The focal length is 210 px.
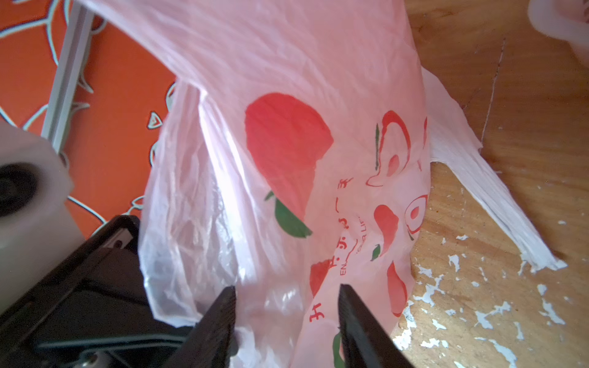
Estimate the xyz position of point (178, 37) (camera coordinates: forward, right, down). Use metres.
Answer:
(0.058, -0.031, -0.037)

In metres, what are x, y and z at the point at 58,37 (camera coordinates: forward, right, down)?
(0.395, -0.441, -0.254)

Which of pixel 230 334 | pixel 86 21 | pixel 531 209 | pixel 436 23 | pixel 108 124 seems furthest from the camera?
pixel 108 124

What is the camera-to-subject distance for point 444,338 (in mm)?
253

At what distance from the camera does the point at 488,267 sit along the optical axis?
0.786 ft

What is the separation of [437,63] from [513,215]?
0.750 ft

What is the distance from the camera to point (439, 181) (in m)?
0.289

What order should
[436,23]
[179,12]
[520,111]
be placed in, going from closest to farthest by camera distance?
[179,12] < [520,111] < [436,23]

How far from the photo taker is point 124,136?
20.25 inches

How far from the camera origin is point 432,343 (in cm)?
26.1

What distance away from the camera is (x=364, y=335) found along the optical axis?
0.068 m

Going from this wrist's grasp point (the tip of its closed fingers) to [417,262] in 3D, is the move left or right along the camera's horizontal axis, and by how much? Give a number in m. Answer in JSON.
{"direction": "right", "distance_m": 0.181}

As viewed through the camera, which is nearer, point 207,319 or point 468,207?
point 207,319

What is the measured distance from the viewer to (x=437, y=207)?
0.935 feet

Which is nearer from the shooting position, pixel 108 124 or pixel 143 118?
pixel 108 124

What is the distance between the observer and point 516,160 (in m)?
0.241

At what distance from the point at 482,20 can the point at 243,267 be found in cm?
43.7

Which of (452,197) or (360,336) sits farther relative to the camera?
(452,197)

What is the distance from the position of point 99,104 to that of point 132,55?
13.1 cm

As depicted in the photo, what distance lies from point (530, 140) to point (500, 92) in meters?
0.068

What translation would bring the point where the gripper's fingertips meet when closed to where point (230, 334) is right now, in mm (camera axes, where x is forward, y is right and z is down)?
(-7, -25, 11)

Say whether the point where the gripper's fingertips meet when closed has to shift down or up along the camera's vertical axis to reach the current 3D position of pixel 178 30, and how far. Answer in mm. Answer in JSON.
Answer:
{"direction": "up", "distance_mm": 90}

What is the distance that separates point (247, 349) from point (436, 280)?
0.918 feet

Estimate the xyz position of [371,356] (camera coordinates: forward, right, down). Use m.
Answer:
(0.064, 0.026, 0.051)

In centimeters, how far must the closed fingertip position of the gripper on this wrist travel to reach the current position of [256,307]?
1.7

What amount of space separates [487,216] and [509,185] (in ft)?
0.132

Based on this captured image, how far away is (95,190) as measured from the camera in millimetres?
507
